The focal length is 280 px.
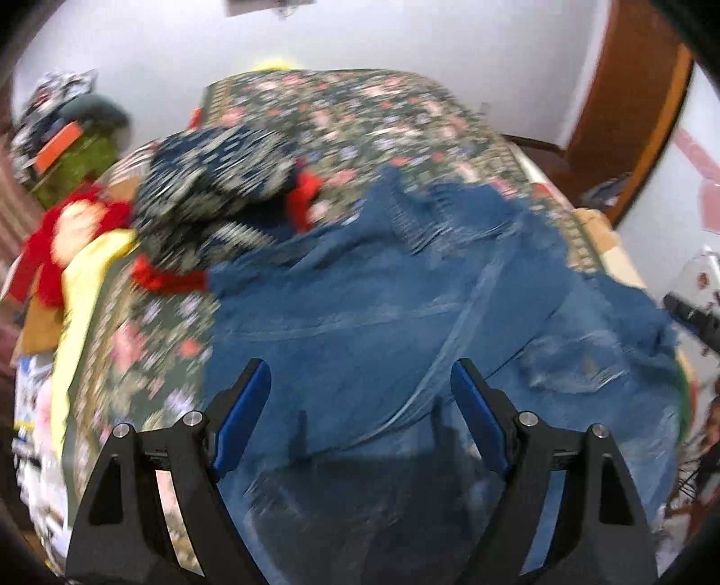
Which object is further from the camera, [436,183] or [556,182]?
[556,182]

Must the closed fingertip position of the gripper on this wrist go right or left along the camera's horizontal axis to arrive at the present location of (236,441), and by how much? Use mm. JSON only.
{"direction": "left", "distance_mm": 37}

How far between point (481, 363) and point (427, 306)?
6.8 centimetres

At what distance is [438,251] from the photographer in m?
0.272

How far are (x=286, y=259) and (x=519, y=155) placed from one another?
0.620 meters

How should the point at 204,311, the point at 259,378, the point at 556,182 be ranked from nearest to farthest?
1. the point at 259,378
2. the point at 204,311
3. the point at 556,182

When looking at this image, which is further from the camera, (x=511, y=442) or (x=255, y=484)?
(x=255, y=484)

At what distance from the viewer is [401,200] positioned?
278mm

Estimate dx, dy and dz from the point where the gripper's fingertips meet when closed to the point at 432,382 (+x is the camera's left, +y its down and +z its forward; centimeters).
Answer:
(-5.0, 2.6, 3.9)

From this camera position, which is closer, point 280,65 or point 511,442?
point 511,442

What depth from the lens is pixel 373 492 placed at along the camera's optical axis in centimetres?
13.7

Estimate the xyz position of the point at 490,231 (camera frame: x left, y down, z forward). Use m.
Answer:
(-0.150, -0.067, 0.281)

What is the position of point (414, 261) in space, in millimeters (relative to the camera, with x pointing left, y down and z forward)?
(-57, -29, 270)

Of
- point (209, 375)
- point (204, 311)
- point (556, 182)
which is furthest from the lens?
point (556, 182)

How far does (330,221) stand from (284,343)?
17.4 cm

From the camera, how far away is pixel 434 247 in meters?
0.275

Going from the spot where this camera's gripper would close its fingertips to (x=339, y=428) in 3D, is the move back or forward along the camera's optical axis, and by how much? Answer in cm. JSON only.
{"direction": "forward", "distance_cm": 4.3}

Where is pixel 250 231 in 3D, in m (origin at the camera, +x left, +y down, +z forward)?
(0.109, -0.060, 0.262)

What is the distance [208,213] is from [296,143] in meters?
0.347

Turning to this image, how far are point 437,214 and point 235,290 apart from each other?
0.765 ft

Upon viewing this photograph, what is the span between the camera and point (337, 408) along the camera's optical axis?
18.1 cm

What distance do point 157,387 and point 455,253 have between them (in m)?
0.332

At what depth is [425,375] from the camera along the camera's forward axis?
0.571 ft

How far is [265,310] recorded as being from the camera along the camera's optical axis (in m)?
0.254

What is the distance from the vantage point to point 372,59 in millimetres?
1020

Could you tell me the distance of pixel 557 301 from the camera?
0.227 metres

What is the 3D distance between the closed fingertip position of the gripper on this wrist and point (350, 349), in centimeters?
7.9
